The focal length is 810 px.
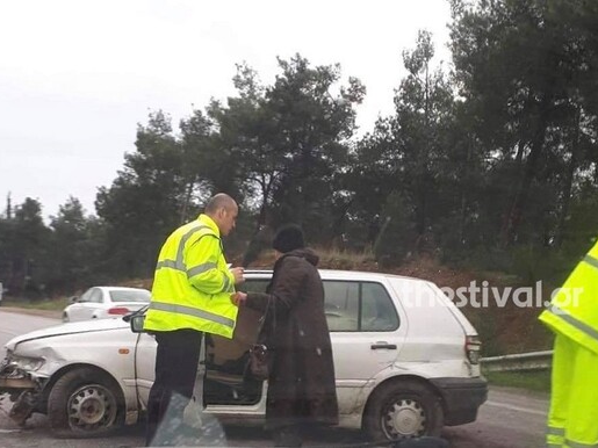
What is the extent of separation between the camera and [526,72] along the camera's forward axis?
6.07 metres

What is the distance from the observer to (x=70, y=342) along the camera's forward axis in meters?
6.00

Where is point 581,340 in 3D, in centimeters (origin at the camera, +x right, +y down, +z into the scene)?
(141, 59, 402)

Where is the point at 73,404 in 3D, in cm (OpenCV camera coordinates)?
(-163, 131, 589)

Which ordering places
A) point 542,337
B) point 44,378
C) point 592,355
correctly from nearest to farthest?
point 592,355, point 542,337, point 44,378

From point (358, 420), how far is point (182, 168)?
233 cm

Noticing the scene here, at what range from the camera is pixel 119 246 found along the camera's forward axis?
6.47m

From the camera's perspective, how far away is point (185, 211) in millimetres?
6220

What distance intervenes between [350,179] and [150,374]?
205 centimetres

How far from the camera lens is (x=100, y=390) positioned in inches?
234

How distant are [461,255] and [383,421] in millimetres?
1332

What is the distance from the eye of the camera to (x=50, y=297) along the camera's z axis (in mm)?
6763

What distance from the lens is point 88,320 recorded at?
6.44 m

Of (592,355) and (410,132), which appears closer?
(592,355)

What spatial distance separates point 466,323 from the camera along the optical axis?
5997mm

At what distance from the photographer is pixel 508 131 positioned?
19.9 feet

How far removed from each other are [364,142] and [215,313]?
1.77m

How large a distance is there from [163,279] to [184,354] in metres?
0.50

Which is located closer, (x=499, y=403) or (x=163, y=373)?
(x=163, y=373)

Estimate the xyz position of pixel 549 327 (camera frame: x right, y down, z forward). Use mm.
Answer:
(1362, 564, 4354)

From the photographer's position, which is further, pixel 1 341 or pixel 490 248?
pixel 1 341

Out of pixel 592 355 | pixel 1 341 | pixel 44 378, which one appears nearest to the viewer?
pixel 592 355

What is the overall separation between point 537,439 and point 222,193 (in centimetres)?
280
